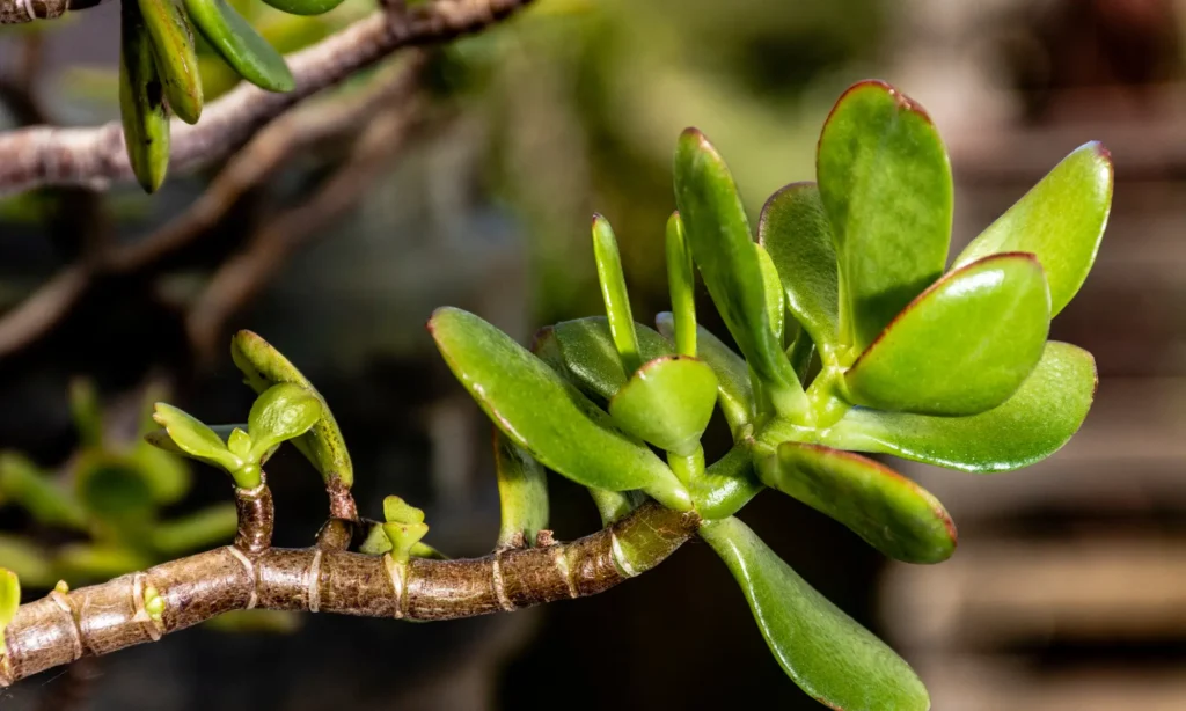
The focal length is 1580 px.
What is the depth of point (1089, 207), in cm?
19.7
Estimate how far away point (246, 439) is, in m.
0.19
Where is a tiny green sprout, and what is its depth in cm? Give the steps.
Location: (241, 445)
Opposite edges: (148, 441), (320, 415)
Span in pixels = √((320 − 148)² + (441 − 415)²) = 174 px
Physical span ≈ 2.1 cm
Depth = focal length × physical span ÷ span in pixels = 1580 × 2.1 ÷ 174 = 19.1 cm
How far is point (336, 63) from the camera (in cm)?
27.4
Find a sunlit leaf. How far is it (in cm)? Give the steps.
Location: (958, 342)
Opposite edges: (856, 403), (1044, 287)
Span in pixels = √((1044 − 856)² + (403 − 287)²) = 221 px
Physical span ≈ 2.6 cm
Depth = focal length × physical span ÷ span in pixels = 1580 × 2.6 ÷ 221 = 18.6 cm
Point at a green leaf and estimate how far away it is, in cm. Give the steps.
Location: (732, 265)
Opposite edges: (685, 133), (789, 415)
Span in pixels = √((789 − 685)² + (415 − 133)²) = 301 px
Physical span ≈ 3.6 cm
Depth = focal length × physical span ÷ span in pixels = 1580 × 3.6 ÷ 301 = 18.9 cm
